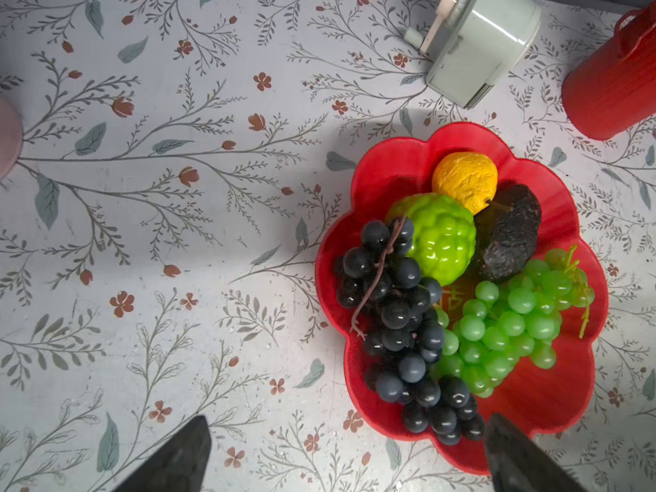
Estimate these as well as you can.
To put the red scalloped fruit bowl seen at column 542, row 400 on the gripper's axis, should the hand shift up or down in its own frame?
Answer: down
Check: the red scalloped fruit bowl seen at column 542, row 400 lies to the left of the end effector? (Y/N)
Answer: N
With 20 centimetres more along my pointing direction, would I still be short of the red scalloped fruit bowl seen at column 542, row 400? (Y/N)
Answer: N
